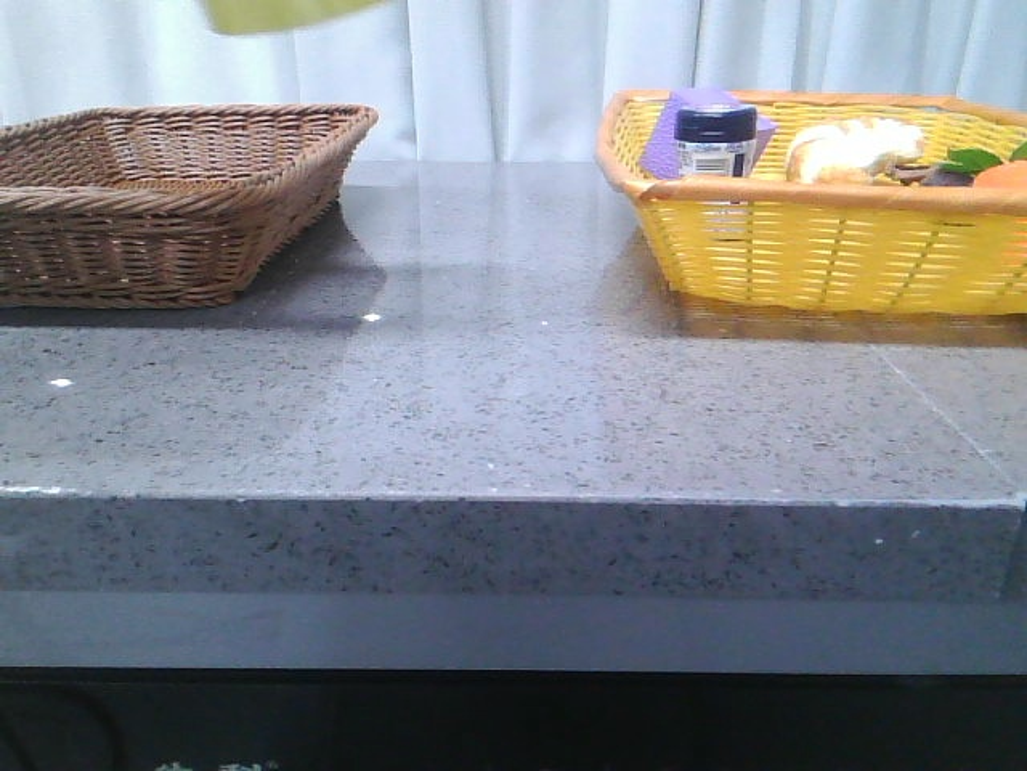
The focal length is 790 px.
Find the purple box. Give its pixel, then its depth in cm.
(660, 161), 57.9 cm
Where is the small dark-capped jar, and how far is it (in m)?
(718, 142), 0.469 m
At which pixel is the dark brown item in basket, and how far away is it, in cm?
(934, 177), 53.2 cm
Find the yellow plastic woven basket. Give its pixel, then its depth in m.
(777, 241), 0.347 m
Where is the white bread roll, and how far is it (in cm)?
(844, 151), 58.1 cm
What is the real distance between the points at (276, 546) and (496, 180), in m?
0.659
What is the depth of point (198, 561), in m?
0.263
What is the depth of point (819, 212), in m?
0.333
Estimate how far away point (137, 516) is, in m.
0.255
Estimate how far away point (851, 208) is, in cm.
32.7
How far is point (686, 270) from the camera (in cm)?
36.5
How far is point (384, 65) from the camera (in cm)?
80.3
